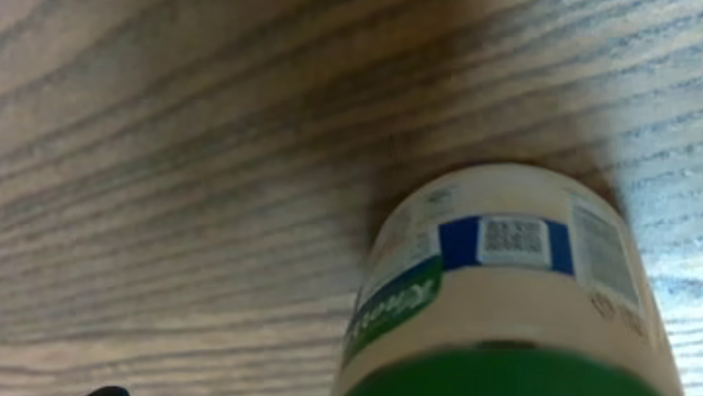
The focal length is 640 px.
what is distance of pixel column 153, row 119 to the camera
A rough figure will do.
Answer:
~6 in.
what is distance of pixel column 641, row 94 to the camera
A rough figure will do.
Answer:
~5 in.
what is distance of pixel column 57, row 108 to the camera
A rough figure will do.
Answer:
~6 in.
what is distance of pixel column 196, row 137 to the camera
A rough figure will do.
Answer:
~6 in.
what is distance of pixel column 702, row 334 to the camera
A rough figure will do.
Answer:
~6 in.
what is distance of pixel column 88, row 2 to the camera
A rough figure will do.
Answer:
~6 in.
